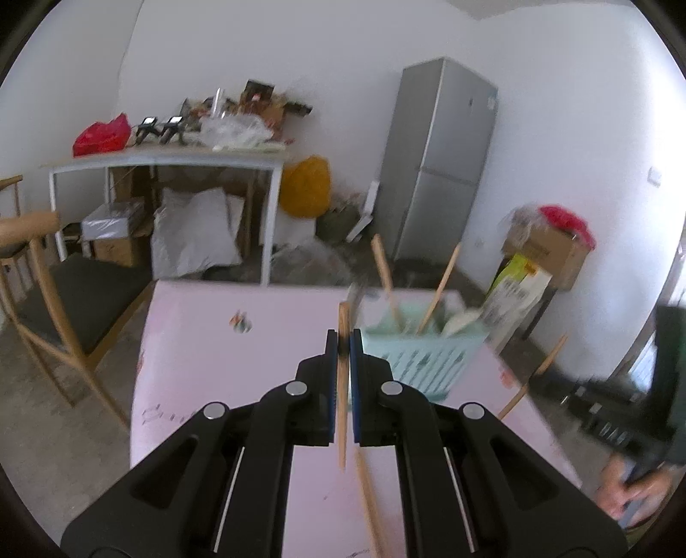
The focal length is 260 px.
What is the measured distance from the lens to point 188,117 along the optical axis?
0.985m

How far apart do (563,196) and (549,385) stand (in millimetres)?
1807

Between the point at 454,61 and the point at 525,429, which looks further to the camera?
the point at 454,61

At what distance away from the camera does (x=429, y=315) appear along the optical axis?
0.331 meters

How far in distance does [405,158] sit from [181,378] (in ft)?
6.542

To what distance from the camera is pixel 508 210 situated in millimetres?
1720

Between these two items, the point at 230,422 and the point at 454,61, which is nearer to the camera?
the point at 230,422

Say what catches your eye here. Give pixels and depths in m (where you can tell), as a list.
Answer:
- wooden chopstick (342, 386)
- pink counter (240, 369): 0.363 m

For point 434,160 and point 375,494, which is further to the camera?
point 434,160

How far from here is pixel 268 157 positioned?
2.688 ft

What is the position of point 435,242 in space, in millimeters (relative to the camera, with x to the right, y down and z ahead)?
(754, -259, 2083)

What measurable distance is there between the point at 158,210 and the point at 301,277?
2.833ft

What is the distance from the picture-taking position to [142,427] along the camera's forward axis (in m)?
0.223

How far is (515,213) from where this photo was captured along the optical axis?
1.334m

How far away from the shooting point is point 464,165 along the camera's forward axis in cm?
178.2

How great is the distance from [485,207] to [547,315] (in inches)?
40.67

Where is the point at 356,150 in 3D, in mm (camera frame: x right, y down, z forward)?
(98, -1050, 2083)

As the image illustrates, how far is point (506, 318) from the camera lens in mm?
1179
